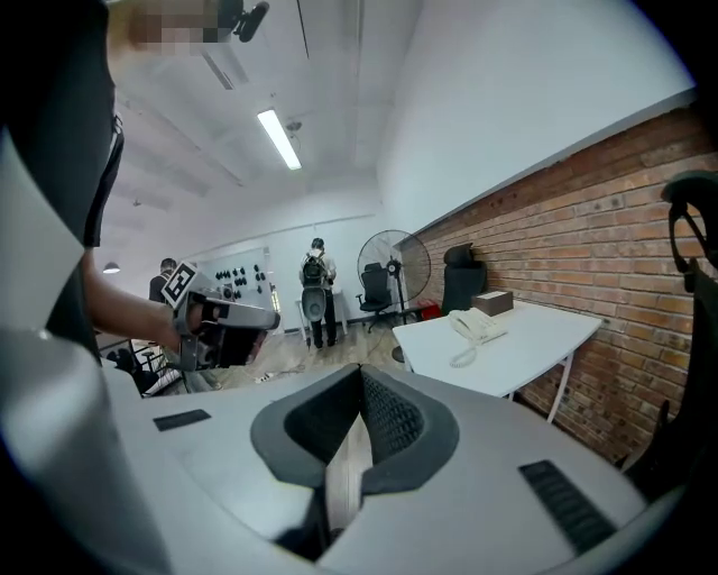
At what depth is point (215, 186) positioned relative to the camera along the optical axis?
2.852 metres

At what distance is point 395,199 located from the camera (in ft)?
8.028

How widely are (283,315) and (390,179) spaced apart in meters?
3.303

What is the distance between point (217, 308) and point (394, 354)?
198.2 cm

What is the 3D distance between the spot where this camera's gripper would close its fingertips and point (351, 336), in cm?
279.0

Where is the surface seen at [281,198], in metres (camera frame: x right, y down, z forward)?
(-1.695, -1.846, 3.205)

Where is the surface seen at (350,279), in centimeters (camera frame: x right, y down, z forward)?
(-20.7, -12.3, 339.0)

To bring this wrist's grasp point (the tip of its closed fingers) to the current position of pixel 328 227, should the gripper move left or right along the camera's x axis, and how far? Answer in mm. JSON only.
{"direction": "left", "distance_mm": 654}

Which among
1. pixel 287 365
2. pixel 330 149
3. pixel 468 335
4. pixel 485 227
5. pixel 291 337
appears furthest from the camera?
pixel 291 337

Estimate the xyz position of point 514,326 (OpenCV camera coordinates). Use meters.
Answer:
(0.659, 0.176, 0.578)

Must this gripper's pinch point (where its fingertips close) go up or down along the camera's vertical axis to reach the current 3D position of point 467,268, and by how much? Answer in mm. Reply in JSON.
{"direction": "up", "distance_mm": 179}

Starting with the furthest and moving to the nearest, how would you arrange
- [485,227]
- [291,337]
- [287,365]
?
[291,337] > [287,365] > [485,227]

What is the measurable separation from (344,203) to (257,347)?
11.539ft

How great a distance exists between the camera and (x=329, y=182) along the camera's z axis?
3214 mm

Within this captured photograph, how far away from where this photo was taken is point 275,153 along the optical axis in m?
2.407

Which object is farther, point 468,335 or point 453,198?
point 453,198

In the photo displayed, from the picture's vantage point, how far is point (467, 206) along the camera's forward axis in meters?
1.156

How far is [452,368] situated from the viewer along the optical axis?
0.449 metres

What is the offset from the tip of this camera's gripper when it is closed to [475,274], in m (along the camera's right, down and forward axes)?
(0.830, -0.130, 0.992)

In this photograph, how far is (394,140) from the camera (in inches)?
73.36

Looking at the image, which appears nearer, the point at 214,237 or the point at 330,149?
the point at 330,149

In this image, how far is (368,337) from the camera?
2.630 meters

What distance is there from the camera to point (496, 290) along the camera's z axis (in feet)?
3.383

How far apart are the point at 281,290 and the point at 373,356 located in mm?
2409

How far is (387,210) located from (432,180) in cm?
179.1

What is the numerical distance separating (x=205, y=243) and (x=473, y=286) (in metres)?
5.125

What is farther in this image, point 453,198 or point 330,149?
point 330,149
